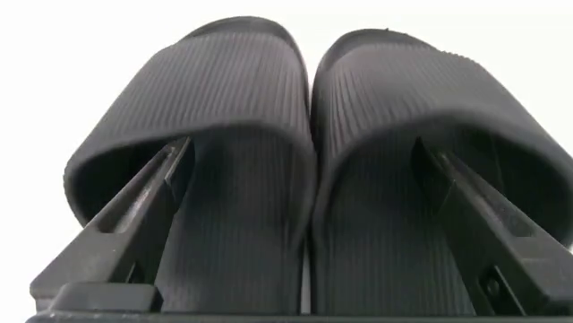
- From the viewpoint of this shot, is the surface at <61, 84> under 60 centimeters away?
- Yes
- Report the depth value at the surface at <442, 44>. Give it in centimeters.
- About 26.7 centimeters
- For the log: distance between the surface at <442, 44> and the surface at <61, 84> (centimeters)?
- About 38.2 centimeters
